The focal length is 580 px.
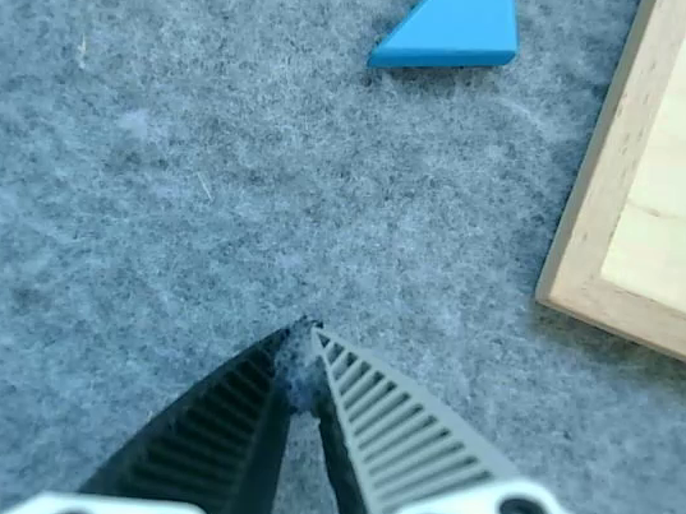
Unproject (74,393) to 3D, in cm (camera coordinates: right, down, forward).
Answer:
(-5.8, 3.0, 12.6)

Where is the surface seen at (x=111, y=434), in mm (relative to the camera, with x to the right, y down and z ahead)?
(-50, 39, 126)

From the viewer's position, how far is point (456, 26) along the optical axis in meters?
0.130

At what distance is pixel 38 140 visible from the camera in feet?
0.424

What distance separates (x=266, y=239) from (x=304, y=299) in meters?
0.016

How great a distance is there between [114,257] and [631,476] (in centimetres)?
12.8

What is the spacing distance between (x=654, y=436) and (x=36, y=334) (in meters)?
0.141

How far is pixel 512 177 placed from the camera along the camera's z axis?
137 mm

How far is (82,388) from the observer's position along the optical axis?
12.6 cm

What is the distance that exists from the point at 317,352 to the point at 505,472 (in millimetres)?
45

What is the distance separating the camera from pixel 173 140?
0.431 feet

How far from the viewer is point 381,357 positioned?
13.1 cm

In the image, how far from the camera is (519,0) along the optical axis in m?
0.140

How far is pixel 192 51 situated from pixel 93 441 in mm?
90

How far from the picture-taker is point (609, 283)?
128 mm

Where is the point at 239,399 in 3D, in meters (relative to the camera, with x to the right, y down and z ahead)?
(-0.019, 0.026, 0.104)

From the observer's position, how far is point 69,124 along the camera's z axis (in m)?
0.130

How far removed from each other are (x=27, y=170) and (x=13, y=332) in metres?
0.036
